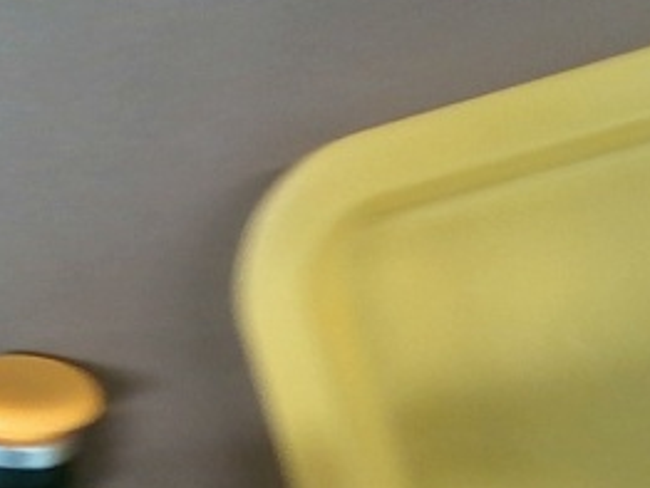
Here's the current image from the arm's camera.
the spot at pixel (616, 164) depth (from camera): 9.7in
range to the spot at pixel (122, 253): 9.8in
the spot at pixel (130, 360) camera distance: 10.0in
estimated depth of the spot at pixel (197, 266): 9.8in
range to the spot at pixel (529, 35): 9.5in
